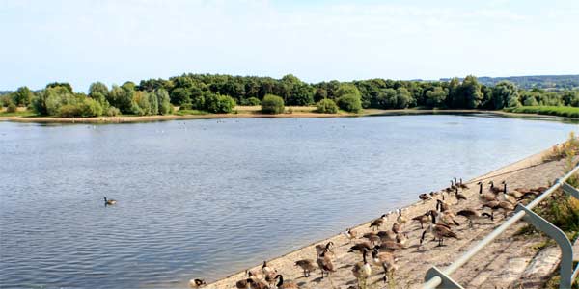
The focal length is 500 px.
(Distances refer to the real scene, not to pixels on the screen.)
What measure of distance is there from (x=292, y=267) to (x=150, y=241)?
7350 mm

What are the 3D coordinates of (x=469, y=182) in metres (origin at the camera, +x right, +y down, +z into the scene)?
(11.91, 2.52, 32.84)

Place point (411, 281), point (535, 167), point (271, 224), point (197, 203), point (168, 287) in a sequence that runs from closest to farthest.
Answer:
1. point (411, 281)
2. point (168, 287)
3. point (271, 224)
4. point (197, 203)
5. point (535, 167)

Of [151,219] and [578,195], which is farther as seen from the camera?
[151,219]

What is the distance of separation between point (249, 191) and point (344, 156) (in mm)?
20113

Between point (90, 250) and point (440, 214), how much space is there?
1376 centimetres

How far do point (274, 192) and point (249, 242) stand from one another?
35.5 feet

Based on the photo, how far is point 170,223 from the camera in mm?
23828

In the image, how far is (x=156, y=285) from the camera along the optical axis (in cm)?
1606

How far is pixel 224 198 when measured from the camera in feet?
96.4

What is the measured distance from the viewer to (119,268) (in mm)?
17672

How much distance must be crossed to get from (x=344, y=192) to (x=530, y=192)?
12.6 metres

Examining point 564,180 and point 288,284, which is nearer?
point 564,180

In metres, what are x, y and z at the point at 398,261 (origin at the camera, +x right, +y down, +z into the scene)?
(3.37, 3.64, 15.41)

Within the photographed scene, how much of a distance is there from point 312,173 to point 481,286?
28.9 meters

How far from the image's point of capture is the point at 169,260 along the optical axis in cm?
1847

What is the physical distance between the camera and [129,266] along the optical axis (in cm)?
1784

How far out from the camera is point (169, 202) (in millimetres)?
28500

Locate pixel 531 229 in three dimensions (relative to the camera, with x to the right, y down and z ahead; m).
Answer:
(6.35, 2.24, 13.05)

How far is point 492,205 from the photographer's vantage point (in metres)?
19.2

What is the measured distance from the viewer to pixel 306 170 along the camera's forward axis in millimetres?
40875

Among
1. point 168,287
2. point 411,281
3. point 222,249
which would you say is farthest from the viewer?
point 222,249

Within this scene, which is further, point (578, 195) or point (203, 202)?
point (203, 202)
